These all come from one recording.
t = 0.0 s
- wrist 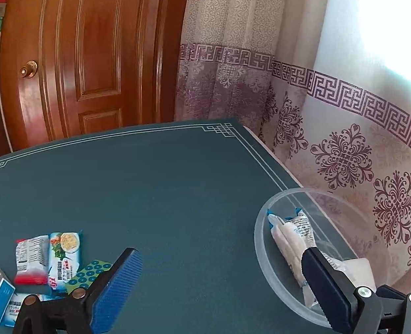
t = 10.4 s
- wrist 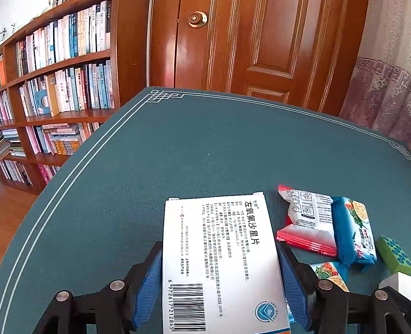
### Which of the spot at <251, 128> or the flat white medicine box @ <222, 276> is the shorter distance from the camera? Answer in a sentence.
Between the flat white medicine box @ <222, 276> and the spot at <251, 128>, the nearer to the camera turns out to be the flat white medicine box @ <222, 276>.

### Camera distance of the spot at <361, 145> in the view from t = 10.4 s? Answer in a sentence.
The distance between the lens and the spot at <361, 145> in the view from t = 10.4 s is 34.1 centimetres.

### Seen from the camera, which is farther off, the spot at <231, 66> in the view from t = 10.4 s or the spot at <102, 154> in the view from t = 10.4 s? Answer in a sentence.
Seen from the camera, of the spot at <231, 66> in the view from t = 10.4 s and the spot at <102, 154> in the view from t = 10.4 s the further one is the spot at <231, 66> in the view from t = 10.4 s.

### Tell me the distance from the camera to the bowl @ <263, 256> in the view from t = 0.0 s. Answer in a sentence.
The estimated depth of the bowl @ <263, 256> in the view from t = 0.0 s from the camera is 19.9 centimetres.

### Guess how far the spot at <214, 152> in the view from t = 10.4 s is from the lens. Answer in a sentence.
Looking through the camera, the spot at <214, 152> in the view from t = 10.4 s is about 27.7 centimetres away.

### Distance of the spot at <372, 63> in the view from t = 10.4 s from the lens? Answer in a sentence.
Measured from the camera, the spot at <372, 63> in the view from t = 10.4 s is 42.4 centimetres away.

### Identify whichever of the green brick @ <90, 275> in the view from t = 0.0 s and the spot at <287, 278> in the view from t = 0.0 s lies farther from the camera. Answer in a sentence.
Ranking the green brick @ <90, 275> in the view from t = 0.0 s and the spot at <287, 278> in the view from t = 0.0 s by depth, the farther comes out as the spot at <287, 278> in the view from t = 0.0 s.

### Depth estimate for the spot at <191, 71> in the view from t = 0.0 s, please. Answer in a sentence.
From the lens, the spot at <191, 71> in the view from t = 0.0 s is about 47.0 centimetres away.

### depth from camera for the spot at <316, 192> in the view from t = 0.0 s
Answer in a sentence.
Relative to the camera, the spot at <316, 192> in the view from t = 0.0 s sits at a depth of 30.3 centimetres.

